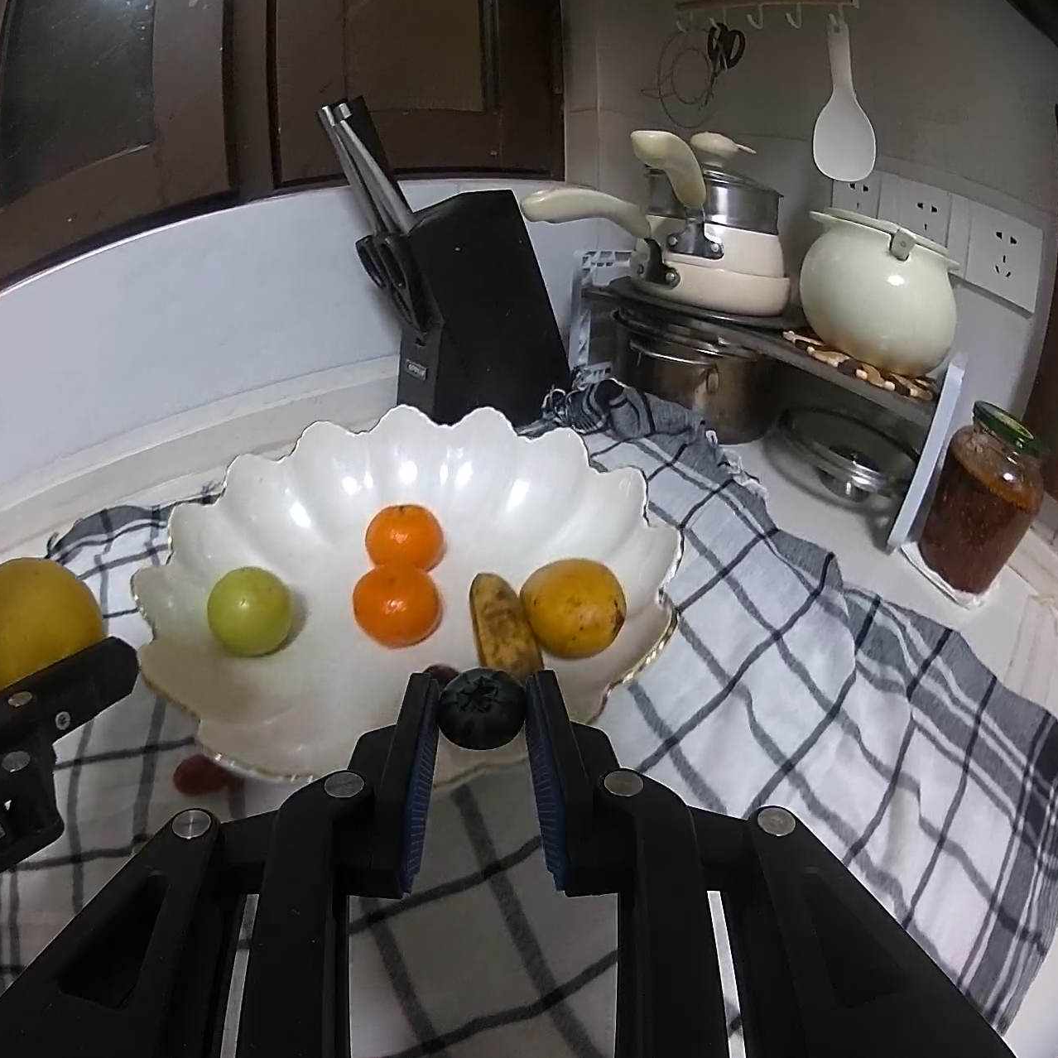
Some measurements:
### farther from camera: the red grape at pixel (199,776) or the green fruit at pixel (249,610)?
the green fruit

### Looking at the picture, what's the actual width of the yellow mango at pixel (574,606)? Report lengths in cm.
4.7 centimeters

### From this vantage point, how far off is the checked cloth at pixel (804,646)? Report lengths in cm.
26.4 centimeters

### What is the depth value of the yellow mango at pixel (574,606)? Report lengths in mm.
231 millimeters

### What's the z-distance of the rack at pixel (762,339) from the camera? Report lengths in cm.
36.1 centimeters

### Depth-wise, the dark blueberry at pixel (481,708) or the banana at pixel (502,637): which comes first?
the dark blueberry

